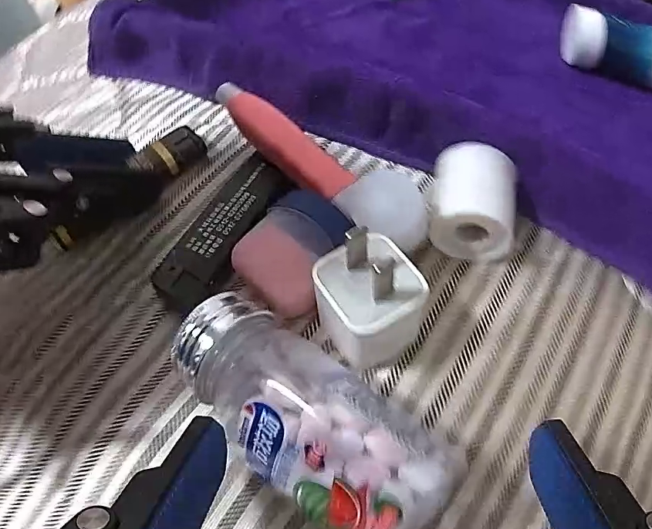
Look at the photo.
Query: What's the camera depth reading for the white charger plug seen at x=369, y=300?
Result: 128 millimeters
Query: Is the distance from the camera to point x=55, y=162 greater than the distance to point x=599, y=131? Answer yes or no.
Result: no
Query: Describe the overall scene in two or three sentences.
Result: A cluster of small household items, including a clear bottle of pale candies, a white charger plug and a white roll, sits on a striped fabric surface. A purple cloth lies behind them, with part of a blue bottle on it at the upper right. Dark gripper parts show at the left side and the bottom corners.
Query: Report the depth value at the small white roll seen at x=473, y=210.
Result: 144 millimeters
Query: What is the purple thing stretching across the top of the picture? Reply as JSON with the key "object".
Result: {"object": "purple cloth"}
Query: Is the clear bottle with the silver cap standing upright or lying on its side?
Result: Lying on its side
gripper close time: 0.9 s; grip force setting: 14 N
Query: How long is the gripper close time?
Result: The gripper close time is 0.9 s.
